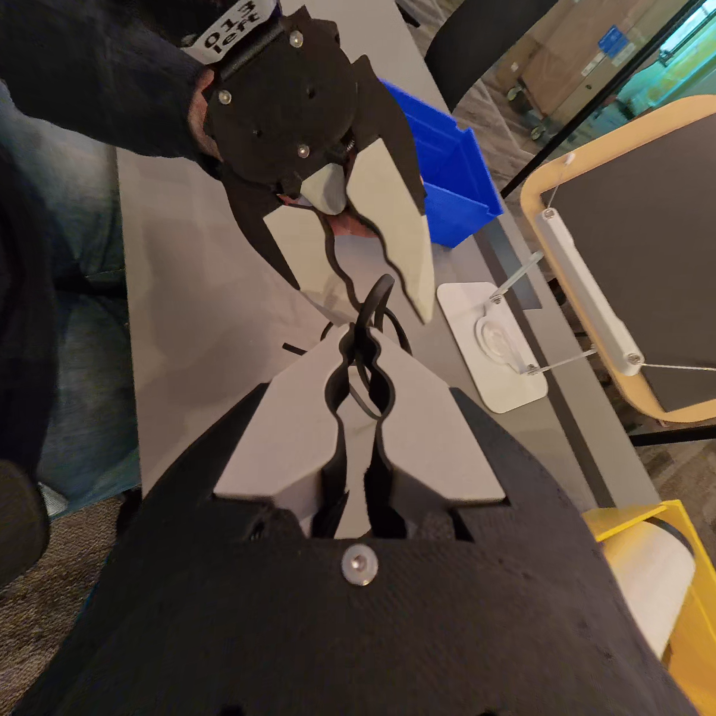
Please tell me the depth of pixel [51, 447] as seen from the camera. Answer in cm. about 25.7 cm
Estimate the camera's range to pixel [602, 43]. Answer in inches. about 99.4 in
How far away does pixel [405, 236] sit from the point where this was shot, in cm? about 15.2 cm
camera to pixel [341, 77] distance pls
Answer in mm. about 133 mm
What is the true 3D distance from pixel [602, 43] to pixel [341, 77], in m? about 4.038 m
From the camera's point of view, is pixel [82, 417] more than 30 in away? no
